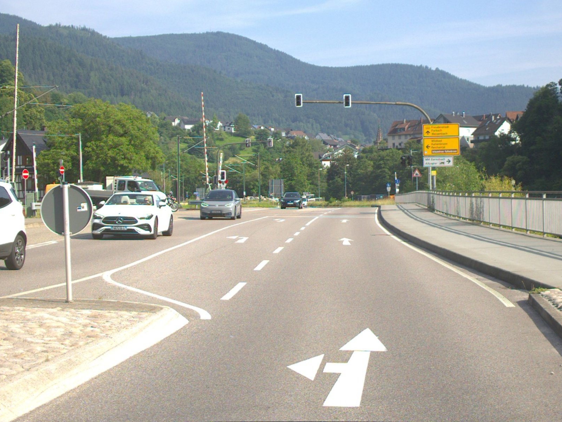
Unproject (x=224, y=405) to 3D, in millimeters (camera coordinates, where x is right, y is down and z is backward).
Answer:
(-393, 1344, -8401)

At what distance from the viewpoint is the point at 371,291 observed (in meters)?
17.6

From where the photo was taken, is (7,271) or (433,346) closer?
(433,346)

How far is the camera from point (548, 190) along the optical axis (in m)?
32.1

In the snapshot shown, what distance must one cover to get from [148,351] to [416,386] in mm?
2849

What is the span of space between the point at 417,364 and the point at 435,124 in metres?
63.0

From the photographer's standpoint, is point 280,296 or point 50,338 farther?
point 280,296

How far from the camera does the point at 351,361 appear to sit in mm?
10679

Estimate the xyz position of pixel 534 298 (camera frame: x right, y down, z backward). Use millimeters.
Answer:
(3518, 1204, -16647)

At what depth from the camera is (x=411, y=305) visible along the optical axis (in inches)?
623

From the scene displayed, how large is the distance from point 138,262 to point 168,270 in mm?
1978

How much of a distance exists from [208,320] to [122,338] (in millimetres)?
2897

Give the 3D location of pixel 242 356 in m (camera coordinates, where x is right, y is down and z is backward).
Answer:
(-0.34, 1.31, -10.90)

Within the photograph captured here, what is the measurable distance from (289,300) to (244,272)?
4.98 meters

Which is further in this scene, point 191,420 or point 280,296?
point 280,296

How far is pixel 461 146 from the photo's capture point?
2859 inches

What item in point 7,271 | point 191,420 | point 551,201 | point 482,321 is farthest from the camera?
point 551,201

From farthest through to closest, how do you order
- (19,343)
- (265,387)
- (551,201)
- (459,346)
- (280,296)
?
(551,201) > (280,296) > (459,346) > (19,343) > (265,387)

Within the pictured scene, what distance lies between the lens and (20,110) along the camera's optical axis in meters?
69.0

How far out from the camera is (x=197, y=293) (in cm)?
1703

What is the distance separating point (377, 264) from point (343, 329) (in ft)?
36.2

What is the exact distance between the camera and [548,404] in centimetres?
861

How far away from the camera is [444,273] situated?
71.3 ft
